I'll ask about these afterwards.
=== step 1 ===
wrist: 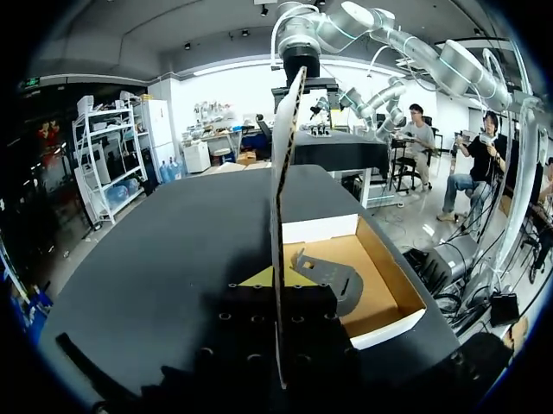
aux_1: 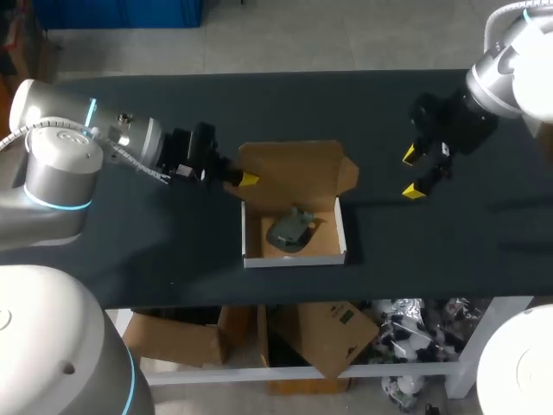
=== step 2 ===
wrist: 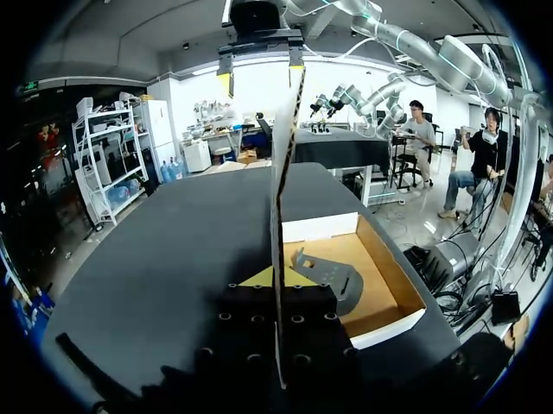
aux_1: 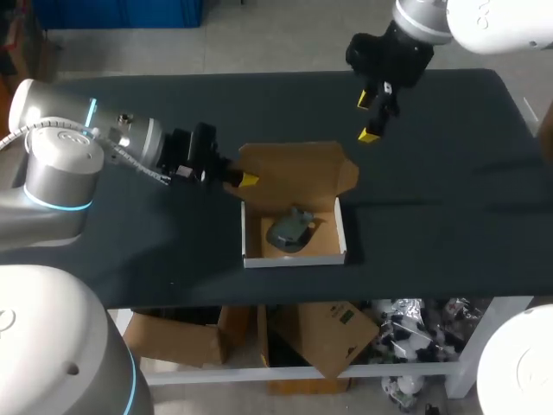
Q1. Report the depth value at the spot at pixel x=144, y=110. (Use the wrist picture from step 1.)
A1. About 284 cm.

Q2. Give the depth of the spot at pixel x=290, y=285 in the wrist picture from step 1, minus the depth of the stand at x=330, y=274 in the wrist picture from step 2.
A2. -9 cm.

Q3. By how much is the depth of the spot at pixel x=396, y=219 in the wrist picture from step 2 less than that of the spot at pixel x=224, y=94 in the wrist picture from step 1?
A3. 267 cm.

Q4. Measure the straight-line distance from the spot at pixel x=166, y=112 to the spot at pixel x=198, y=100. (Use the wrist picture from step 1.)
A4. About 107 cm.

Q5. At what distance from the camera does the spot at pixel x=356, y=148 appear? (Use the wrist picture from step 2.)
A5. About 121 cm.

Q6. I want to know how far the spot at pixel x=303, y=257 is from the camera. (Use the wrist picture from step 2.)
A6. About 21 cm.

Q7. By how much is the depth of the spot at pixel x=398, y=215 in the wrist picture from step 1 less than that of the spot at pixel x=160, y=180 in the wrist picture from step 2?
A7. 179 cm.

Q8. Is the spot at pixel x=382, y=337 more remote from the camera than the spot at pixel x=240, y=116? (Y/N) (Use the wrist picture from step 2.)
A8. N.

